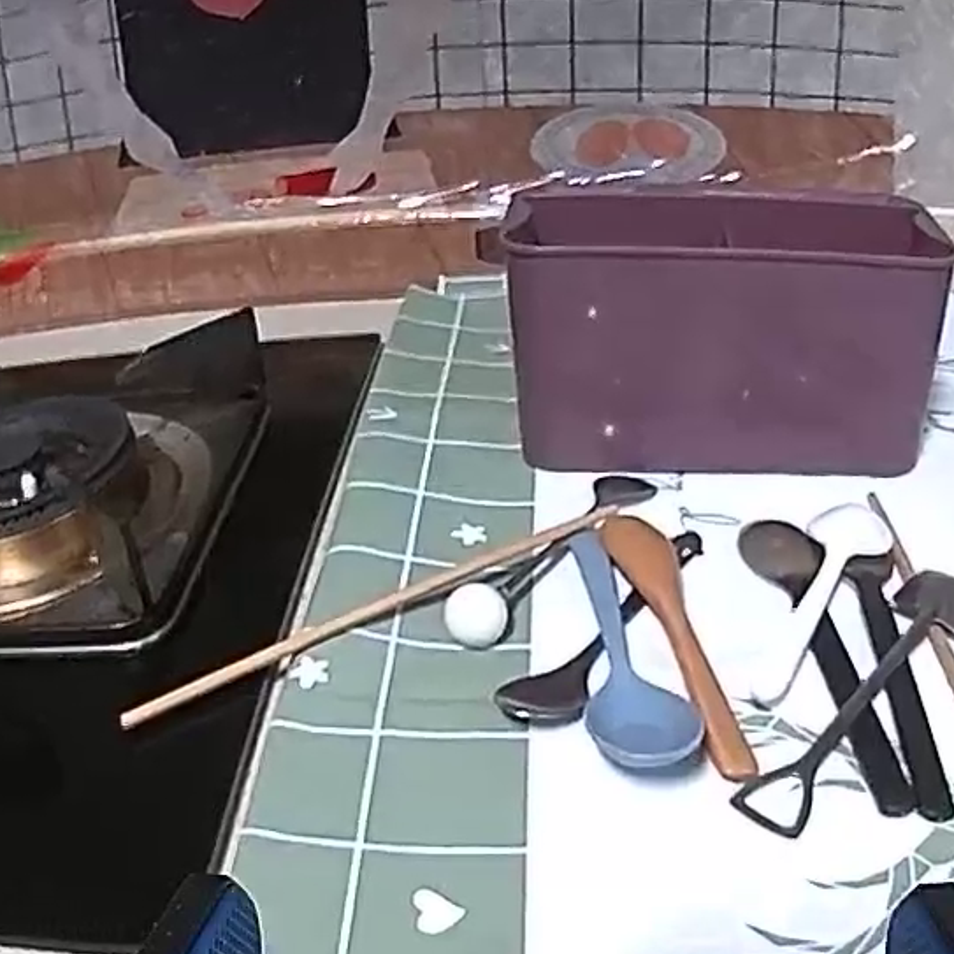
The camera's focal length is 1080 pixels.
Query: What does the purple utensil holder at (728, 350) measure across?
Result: approx. 18.2 centimeters
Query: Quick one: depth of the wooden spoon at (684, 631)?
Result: approx. 37.7 centimeters
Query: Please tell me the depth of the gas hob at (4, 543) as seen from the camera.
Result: approx. 39.7 centimeters
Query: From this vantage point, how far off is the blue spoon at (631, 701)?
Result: approx. 34.8 centimeters
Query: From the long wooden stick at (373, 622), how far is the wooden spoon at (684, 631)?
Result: approx. 11.1 centimeters
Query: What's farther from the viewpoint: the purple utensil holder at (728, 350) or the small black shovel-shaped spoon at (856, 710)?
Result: the purple utensil holder
